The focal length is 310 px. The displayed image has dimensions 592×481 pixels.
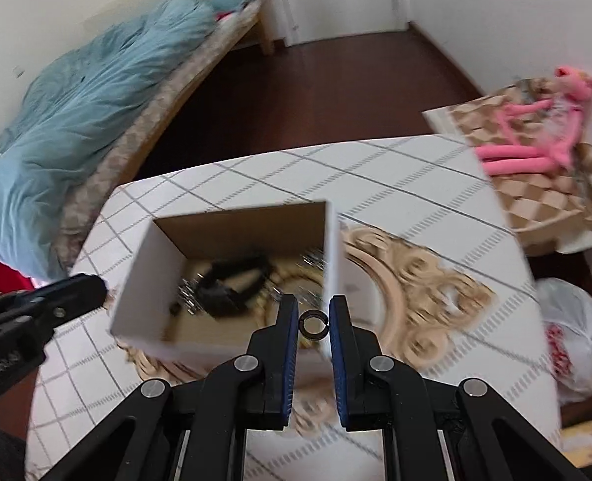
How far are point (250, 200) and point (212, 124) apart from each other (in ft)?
4.221

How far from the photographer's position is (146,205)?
41.0 centimetres

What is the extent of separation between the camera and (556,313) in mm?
428

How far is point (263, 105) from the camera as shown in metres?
1.448

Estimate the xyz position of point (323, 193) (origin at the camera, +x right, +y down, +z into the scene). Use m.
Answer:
(0.031, -0.051, 0.334)

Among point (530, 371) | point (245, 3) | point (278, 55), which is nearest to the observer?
point (530, 371)

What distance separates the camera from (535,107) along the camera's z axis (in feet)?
1.683

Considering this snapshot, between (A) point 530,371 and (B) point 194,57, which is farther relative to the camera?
(B) point 194,57

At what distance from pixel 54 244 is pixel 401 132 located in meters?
1.145

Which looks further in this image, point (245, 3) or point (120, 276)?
point (245, 3)

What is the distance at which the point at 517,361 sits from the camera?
0.584 feet

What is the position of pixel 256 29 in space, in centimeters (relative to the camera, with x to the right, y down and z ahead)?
(-31.2, -151.8, 182.2)

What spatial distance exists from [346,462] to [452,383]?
0.096m

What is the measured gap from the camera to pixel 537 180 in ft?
1.679

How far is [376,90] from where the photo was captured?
1305 millimetres

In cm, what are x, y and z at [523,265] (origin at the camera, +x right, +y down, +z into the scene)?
(20.6, 2.6, 22.1)

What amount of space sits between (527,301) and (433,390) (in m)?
0.214

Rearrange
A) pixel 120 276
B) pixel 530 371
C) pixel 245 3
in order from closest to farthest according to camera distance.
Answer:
pixel 530 371
pixel 120 276
pixel 245 3

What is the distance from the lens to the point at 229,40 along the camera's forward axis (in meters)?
1.152

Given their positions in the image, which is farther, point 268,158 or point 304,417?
point 268,158

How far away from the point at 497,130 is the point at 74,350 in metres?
0.946

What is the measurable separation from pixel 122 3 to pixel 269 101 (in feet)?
5.117

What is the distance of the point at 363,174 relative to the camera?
0.336 m
